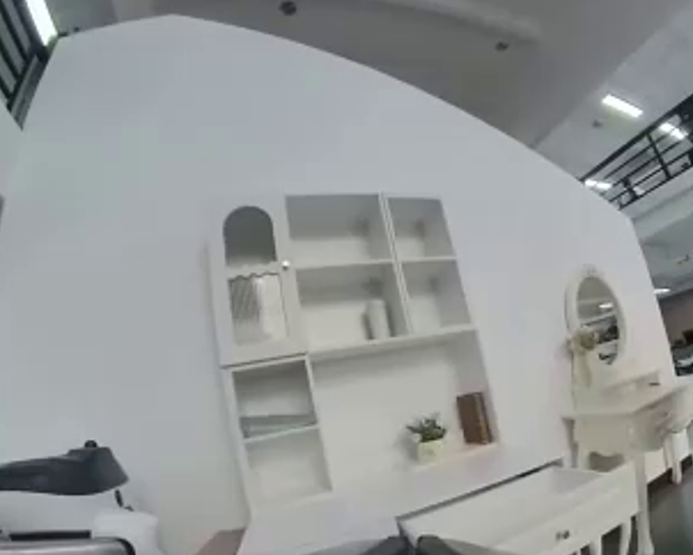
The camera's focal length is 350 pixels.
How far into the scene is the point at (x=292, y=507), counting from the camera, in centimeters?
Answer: 97.8 centimeters
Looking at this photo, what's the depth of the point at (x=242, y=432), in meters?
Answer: 1.066 meters
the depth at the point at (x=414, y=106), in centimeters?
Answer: 213.0 centimeters
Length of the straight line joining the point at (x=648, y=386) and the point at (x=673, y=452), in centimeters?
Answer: 64.0 centimeters
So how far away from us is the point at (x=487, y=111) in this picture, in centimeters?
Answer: 546.6 centimeters
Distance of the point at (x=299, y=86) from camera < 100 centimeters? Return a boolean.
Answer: False
